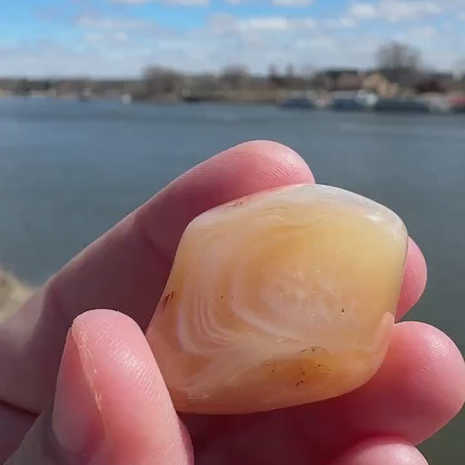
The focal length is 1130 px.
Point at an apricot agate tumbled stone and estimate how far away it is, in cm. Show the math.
Pixel: (279, 299)
Opposite edges: (165, 375), (401, 221)
Apparent span = sqrt((401 - 165)**2 + (375 - 221)**2) = 282 px
Physical span ~ 4.6 cm
Depth = focal length * physical span / apparent span = 1130 * 4.6 / 282 = 18.4 cm
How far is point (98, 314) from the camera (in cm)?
17.2
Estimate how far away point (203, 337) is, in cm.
18.3
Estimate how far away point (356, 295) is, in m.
0.18
